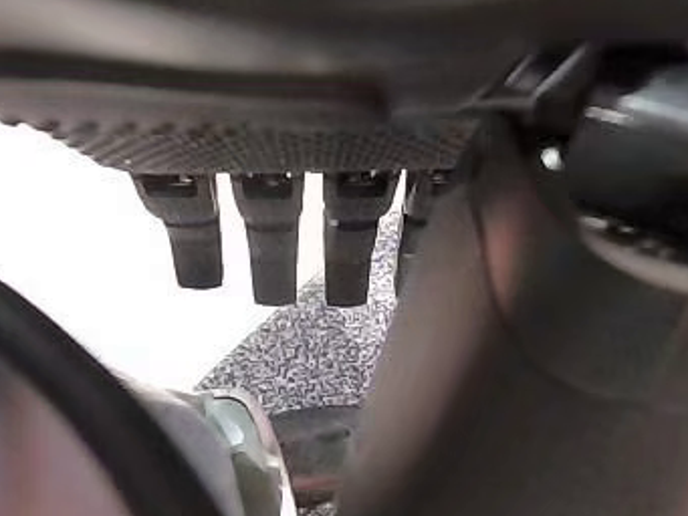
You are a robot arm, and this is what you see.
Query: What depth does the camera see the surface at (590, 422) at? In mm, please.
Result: The surface at (590, 422) sits about 61 millimeters away.
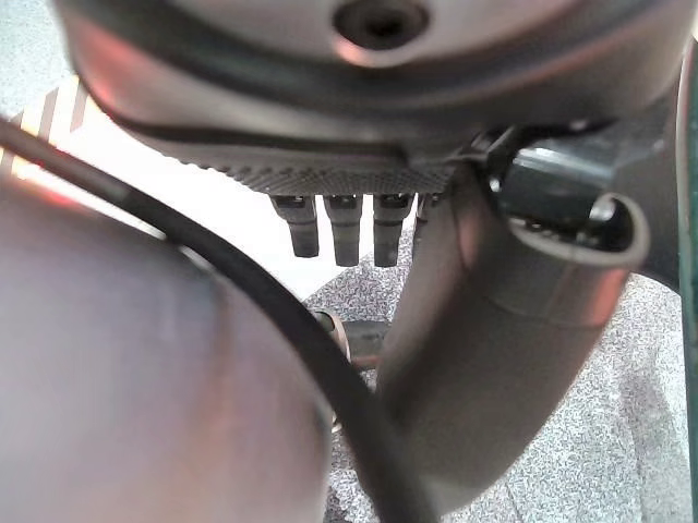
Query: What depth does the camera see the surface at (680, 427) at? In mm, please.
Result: The surface at (680, 427) sits about 523 millimeters away.
